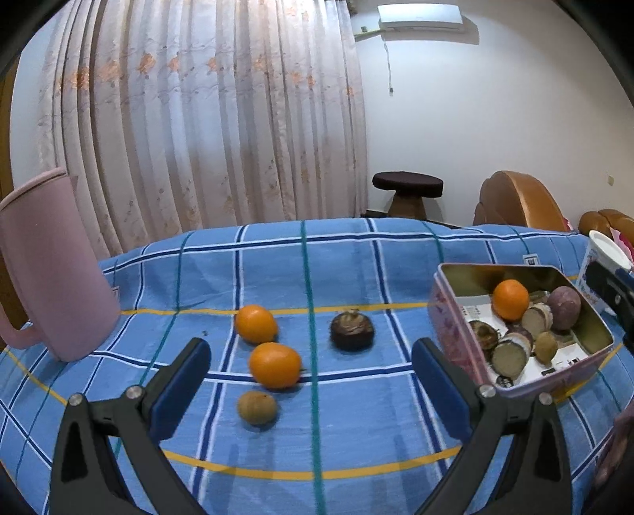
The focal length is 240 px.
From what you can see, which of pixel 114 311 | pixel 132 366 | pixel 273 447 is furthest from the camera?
pixel 114 311

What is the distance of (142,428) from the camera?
0.045m

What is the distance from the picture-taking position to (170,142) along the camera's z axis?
2.477 feet

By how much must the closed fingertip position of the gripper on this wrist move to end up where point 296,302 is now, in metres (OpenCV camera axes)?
(-0.014, -0.002, 0.116)

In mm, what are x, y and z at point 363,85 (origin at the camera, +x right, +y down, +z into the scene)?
(533, -1828, 1829)

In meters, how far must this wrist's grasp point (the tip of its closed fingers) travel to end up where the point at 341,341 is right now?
0.075

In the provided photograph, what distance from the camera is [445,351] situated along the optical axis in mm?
177

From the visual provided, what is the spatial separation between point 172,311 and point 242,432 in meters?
0.174

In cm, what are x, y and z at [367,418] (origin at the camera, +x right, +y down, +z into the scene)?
(3.9, 10.1, 14.2)

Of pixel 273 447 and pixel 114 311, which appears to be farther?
pixel 114 311

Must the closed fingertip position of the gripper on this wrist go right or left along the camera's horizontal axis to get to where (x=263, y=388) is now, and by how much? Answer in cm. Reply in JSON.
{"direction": "left", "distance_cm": 3.6}

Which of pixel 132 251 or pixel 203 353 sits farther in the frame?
pixel 132 251

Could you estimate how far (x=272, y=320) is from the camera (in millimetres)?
211

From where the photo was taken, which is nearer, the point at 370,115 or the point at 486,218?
the point at 486,218

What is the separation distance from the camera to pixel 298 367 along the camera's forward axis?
16.6cm

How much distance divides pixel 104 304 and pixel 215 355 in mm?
177

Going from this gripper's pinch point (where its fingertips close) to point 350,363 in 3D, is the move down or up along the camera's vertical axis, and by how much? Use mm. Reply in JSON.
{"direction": "down", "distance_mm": 41}

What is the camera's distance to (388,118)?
75.81 inches

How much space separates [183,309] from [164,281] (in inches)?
2.05

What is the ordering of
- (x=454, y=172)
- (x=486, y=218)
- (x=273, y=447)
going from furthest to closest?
(x=454, y=172), (x=486, y=218), (x=273, y=447)

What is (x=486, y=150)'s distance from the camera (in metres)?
1.594

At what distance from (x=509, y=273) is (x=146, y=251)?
1.539 ft

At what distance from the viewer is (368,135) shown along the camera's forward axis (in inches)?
82.85

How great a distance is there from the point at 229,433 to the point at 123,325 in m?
0.207

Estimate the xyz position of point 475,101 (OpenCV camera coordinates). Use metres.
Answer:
(1.507, -1.539, 1.397)

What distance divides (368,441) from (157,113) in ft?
3.489

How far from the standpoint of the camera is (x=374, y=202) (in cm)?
242.5
